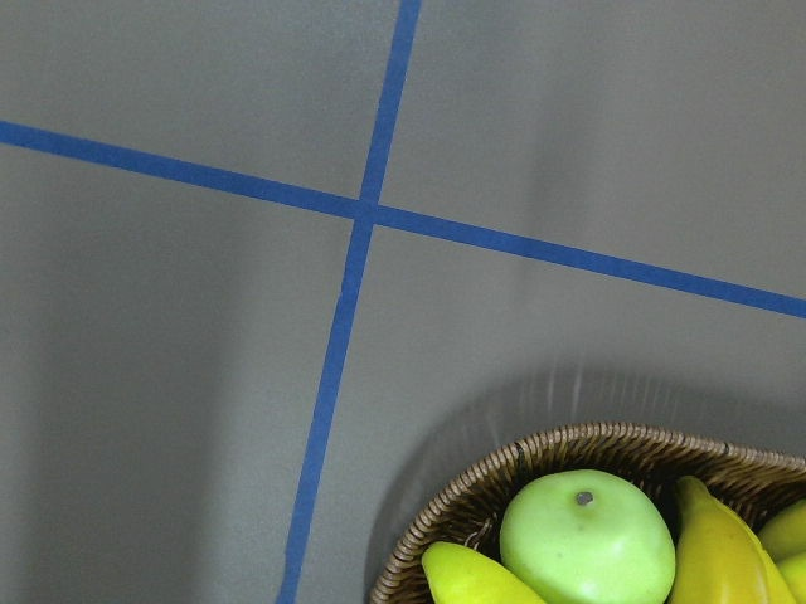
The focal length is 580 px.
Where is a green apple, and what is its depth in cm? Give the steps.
Position in the image: (586, 540)
Endpoints: (500, 536), (670, 536)
Size in pixels = 670 - 500 = 170 px
True size ~ 7.4 cm
Depth = focal length * true size / size in pixels = 580 * 7.4 / 170 = 25.2 cm
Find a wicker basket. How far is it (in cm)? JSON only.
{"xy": [757, 481], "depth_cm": 29.6}
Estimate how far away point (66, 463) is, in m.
0.283
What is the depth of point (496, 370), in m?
0.306
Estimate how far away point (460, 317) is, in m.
0.301
